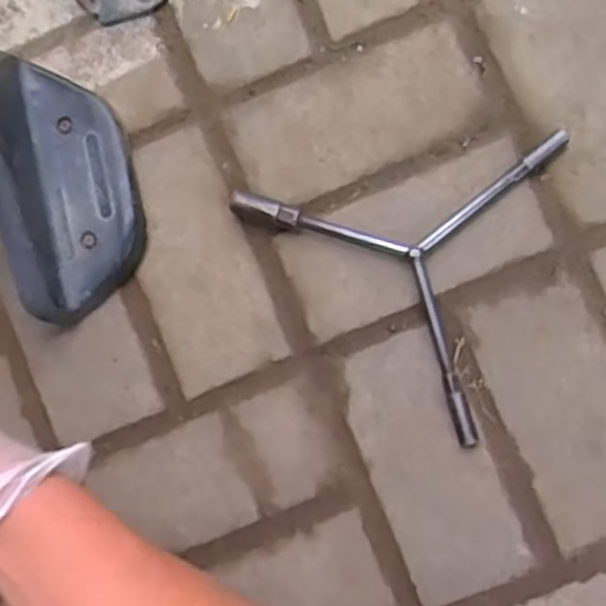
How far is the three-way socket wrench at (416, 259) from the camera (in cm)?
51.6
